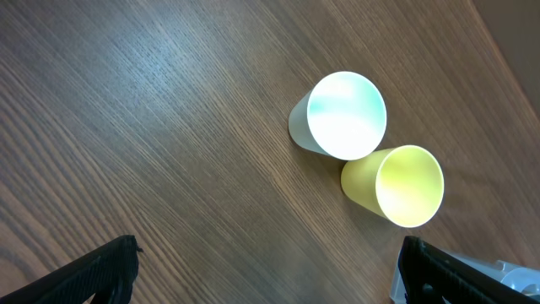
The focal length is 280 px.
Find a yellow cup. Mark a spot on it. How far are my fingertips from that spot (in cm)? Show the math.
Where the fingertips would meet: at (267, 249), depth ≈ 9.5 cm
Yellow cup: at (392, 181), depth ≈ 31.0 cm
Ahead = object depth - fingertip depth = 31.0 - 9.5 = 21.5 cm
Right of the fingertips ≈ 14.0 cm
Down from the fingertips ≈ -0.1 cm
Straight-line distance = √(ahead² + right² + down²) = √(21.5² + 14.0² + (-0.1)²) = 25.7 cm
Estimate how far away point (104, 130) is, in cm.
26.4
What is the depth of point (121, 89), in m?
0.268
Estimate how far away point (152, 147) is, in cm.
27.5
